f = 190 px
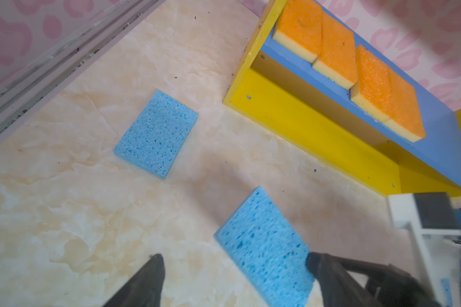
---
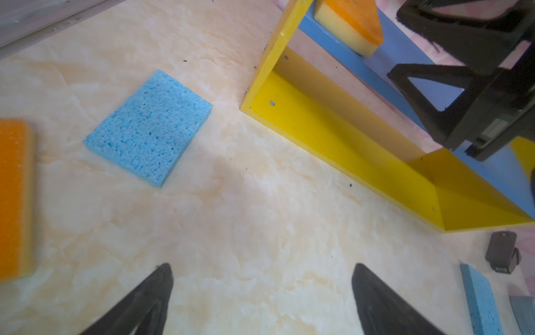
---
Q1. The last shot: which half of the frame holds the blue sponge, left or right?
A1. left

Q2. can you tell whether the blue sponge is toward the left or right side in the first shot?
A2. left

